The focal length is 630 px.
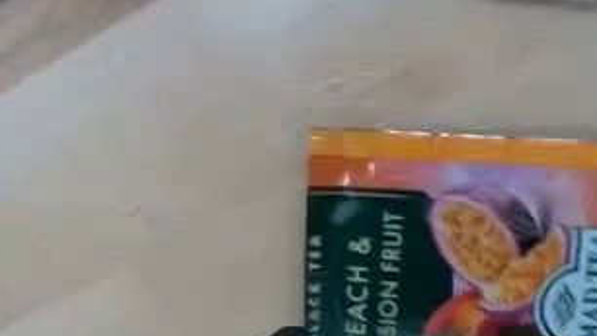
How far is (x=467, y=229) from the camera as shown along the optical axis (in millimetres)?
126

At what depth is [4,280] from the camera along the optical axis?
0.474ft

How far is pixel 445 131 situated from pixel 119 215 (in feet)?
0.233

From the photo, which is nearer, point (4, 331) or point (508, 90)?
point (508, 90)

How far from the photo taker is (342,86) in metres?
0.129

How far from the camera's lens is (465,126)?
0.413 ft

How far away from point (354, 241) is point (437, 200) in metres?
0.019

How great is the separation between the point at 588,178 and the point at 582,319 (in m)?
0.029

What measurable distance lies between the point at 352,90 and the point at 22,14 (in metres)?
0.068

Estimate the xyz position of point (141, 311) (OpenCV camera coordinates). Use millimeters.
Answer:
(-35, 32, 141)

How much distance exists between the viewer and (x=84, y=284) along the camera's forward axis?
0.142m

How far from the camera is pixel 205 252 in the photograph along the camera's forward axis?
0.137m

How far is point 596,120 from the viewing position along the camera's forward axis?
0.122 meters

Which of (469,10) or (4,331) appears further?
(4,331)

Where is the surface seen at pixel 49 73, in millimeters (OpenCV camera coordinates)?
(-51, -19, 137)

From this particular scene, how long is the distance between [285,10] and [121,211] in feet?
0.178

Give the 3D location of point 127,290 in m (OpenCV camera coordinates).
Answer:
(-0.038, 0.027, 0.141)

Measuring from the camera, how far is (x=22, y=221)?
0.466 feet

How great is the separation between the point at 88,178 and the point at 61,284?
0.025 metres

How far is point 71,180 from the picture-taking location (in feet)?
0.457

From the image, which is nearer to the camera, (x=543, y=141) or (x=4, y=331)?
(x=543, y=141)
